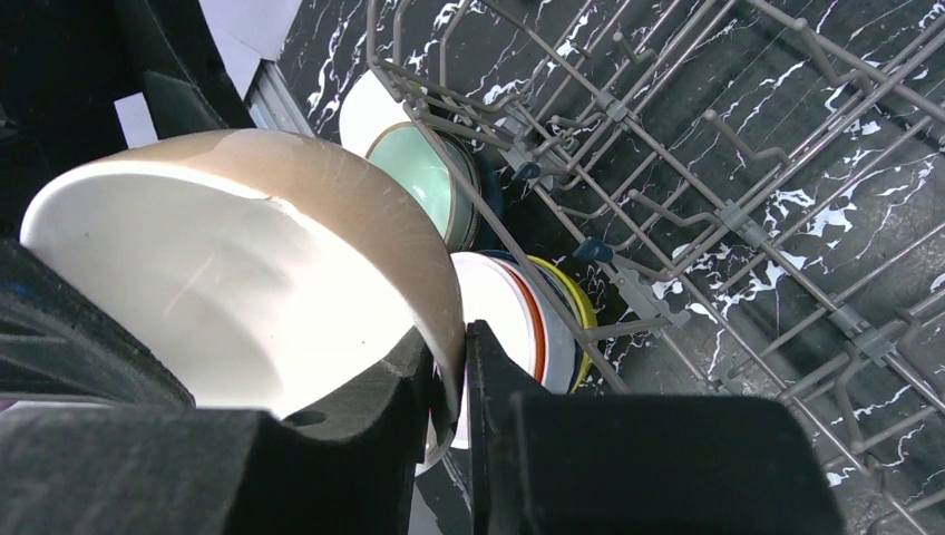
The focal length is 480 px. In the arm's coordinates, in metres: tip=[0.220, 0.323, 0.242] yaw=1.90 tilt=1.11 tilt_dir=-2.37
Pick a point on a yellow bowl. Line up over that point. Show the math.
Yellow bowl: at (585, 307)
Spot straight below the gripper: (678, 315)
Error right in the picture ~ -0.046 m
Error up in the picture ~ 0.006 m
Picture right, in the arm's axes = (cos(yaw), sin(yaw)) = (cos(1.90), sin(1.90)) = (-0.323, 0.946)
Picture up, in the arm's axes = (-sin(yaw), cos(yaw)) = (-0.946, -0.323)
Move = error right * picture right + error up * picture up = -0.046 * (-0.323, 0.946) + 0.006 * (-0.946, -0.323) = (0.009, -0.045) m
New position = tip + move = (0.220, 0.323) + (0.009, -0.045) = (0.229, 0.278) m
Length of the move = sqrt(0.009**2 + (-0.045)**2) = 0.046 m
Lined up before the move (within 0.02 m)? 0.046 >= 0.02, so no
